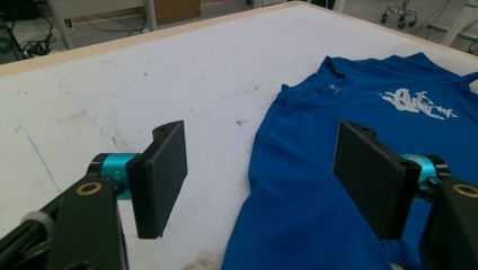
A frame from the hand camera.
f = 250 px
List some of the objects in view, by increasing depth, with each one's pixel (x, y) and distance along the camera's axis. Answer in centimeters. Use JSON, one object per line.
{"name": "blue t-shirt", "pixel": [297, 214], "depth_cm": 18.9}
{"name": "black cable", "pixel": [33, 47], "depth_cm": 153.6}
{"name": "rolling chair base", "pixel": [403, 11], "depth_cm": 276.9}

